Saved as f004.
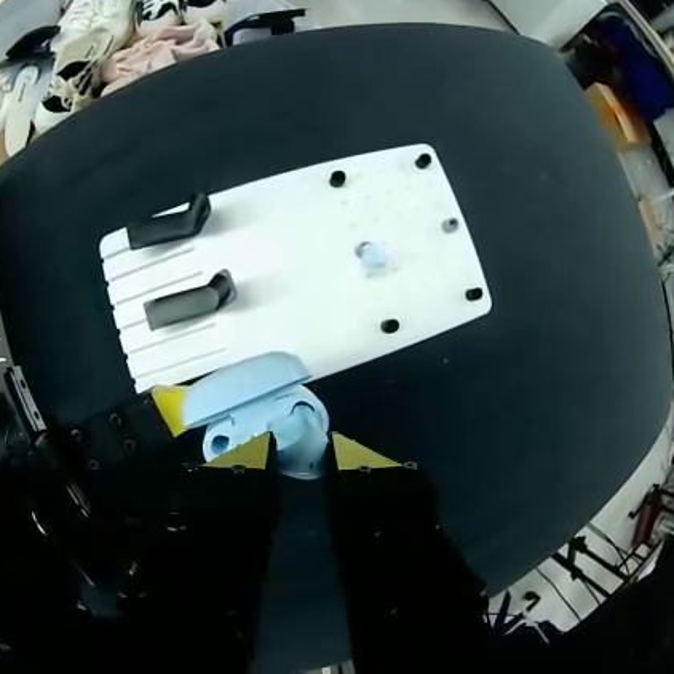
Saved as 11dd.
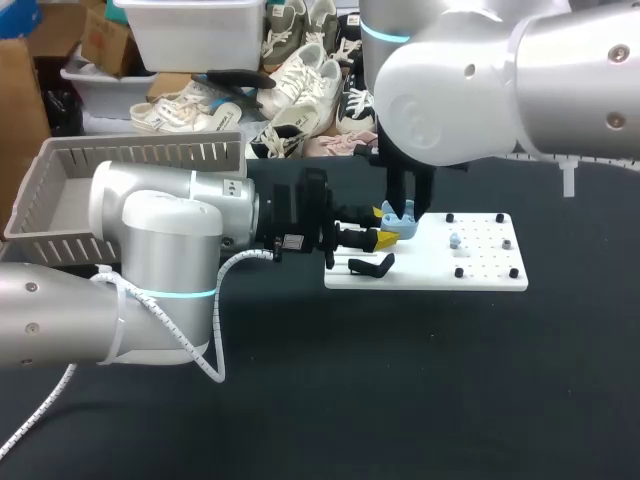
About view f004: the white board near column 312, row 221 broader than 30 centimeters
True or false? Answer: false
